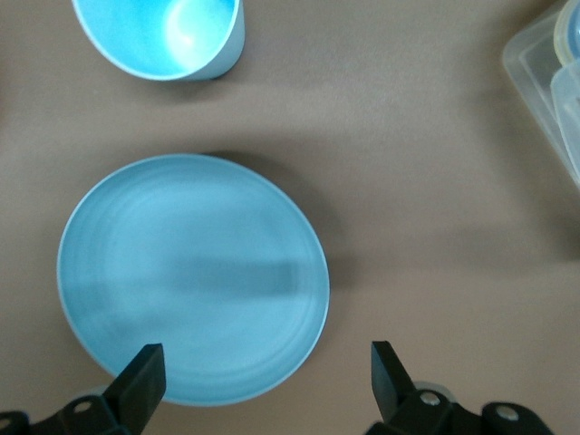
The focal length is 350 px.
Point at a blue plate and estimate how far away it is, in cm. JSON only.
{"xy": [193, 277], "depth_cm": 28.1}
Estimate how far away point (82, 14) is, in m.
0.17
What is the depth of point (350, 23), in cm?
23.3
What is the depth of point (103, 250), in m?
0.27
